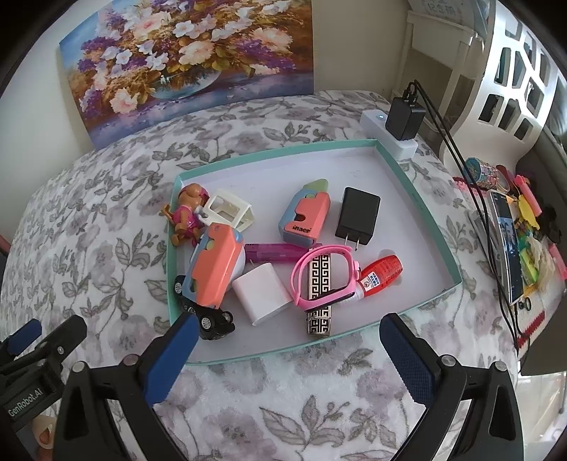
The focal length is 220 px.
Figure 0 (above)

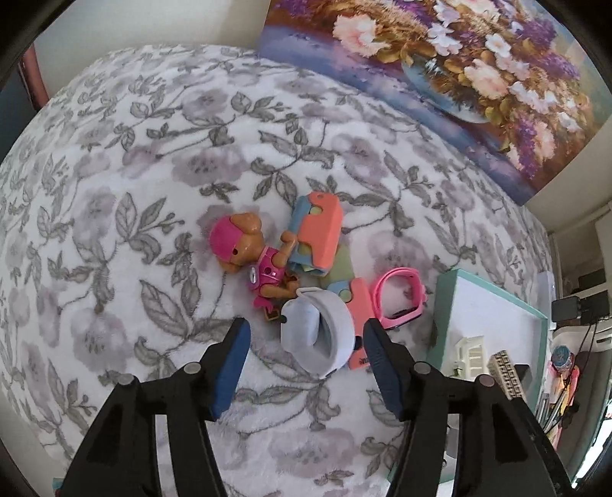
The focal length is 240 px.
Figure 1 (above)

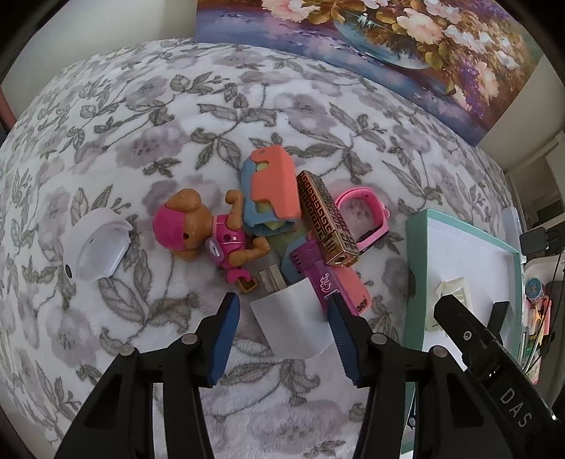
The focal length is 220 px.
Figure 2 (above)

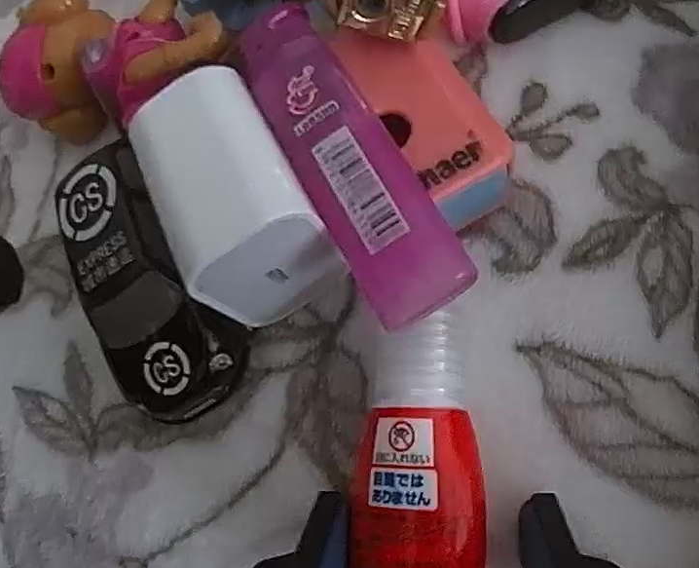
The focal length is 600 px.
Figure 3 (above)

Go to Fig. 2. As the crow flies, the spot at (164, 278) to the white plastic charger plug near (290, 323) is 0.097 meters.
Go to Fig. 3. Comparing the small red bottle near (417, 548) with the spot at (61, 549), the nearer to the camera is the small red bottle near (417, 548).
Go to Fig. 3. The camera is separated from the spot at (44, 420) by 0.151 meters.
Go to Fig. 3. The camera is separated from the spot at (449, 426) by 0.111 meters.
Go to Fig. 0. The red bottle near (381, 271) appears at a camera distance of 0.195 meters.
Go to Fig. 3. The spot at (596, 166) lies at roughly 0.132 meters from the camera.
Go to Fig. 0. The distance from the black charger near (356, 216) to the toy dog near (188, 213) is 0.177 meters.
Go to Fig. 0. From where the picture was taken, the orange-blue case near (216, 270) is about 0.165 meters away.
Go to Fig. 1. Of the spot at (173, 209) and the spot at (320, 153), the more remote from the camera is the spot at (320, 153).
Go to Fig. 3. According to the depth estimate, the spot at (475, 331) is 0.129 meters from the camera.
